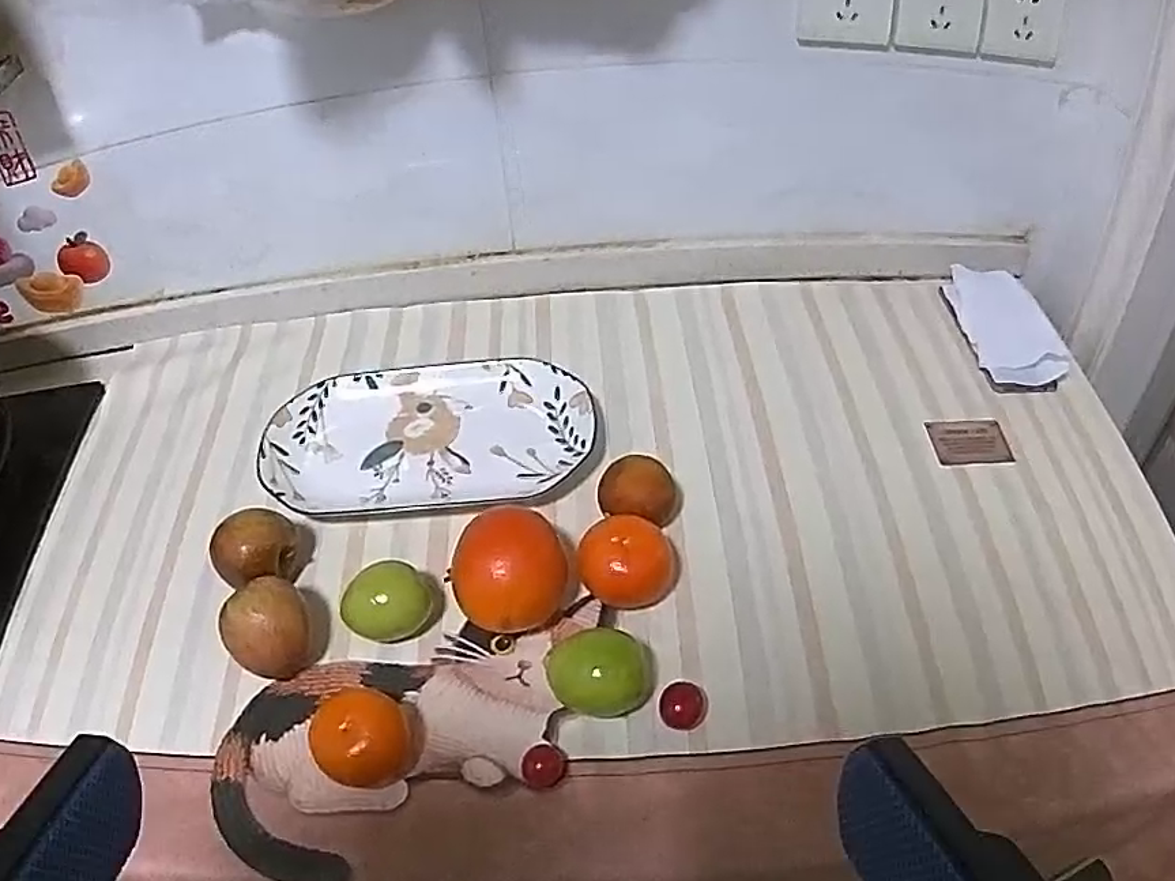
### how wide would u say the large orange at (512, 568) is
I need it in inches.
about 3.2 in

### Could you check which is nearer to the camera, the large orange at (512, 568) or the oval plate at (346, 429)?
the large orange

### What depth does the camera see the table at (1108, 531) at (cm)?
about 54.6 cm

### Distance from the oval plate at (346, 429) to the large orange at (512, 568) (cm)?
about 23.9 cm

